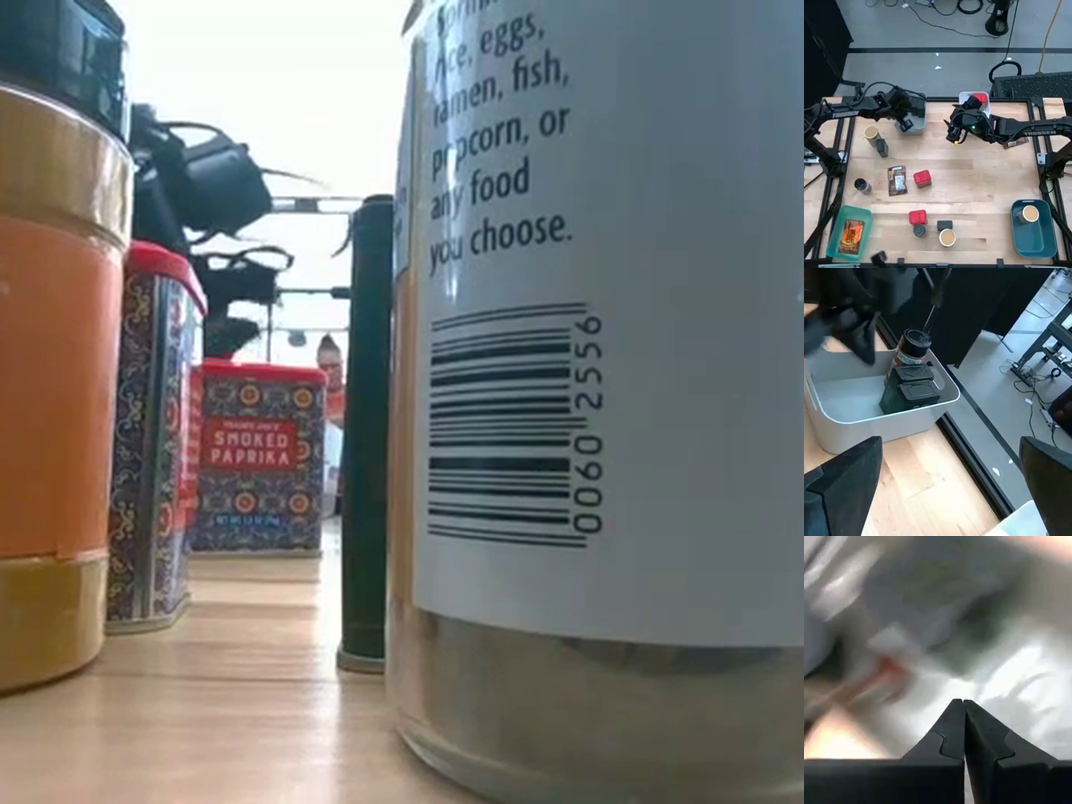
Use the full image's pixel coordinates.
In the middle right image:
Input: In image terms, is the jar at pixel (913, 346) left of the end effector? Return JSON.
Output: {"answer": true}
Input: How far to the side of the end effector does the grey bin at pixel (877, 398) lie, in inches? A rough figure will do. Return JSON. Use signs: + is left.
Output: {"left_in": 4}
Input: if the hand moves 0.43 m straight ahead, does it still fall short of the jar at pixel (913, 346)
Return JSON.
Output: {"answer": false}
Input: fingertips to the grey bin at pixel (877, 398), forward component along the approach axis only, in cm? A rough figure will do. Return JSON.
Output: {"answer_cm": 27}
